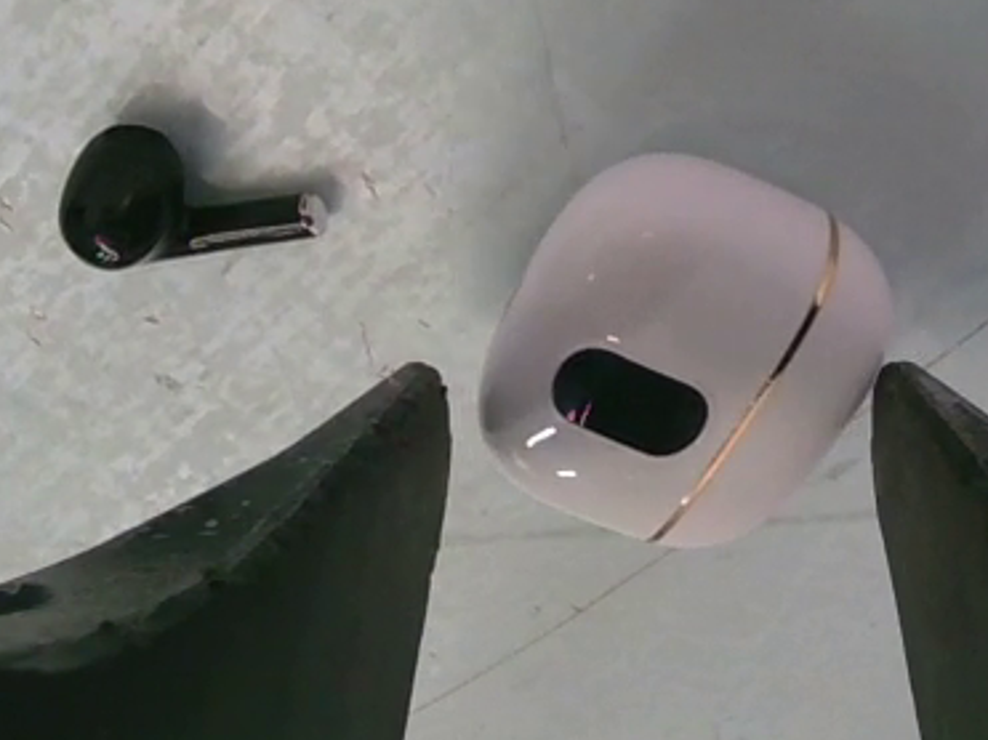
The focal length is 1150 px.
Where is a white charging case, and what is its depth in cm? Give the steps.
Position in the image: (683, 347)
Edge pixels: (599, 526), (770, 185)
Apparent size = sqrt((770 - 599)^2 + (526 - 185)^2) = 381 px
Real size: about 4.6 cm
Depth = focal length * real size / apparent size = 1150 * 4.6 / 381 = 13.9 cm
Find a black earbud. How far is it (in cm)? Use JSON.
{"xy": [177, 206], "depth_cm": 14.7}
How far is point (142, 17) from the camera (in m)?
0.139
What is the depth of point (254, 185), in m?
0.151
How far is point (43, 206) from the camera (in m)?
0.154
